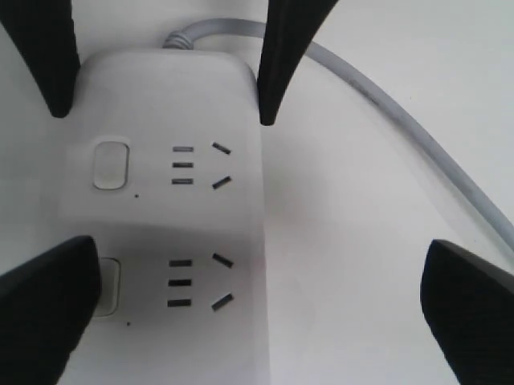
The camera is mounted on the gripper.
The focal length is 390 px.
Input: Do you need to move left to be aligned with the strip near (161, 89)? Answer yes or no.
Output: Yes.
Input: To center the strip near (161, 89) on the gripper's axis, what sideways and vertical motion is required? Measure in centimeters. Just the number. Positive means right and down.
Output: [-3.8, -5.1]
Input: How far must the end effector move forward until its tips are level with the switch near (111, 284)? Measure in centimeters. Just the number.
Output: 1.2
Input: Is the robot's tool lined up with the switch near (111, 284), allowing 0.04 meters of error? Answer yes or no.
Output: No.
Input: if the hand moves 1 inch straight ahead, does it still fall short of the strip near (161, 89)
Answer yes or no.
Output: Yes.
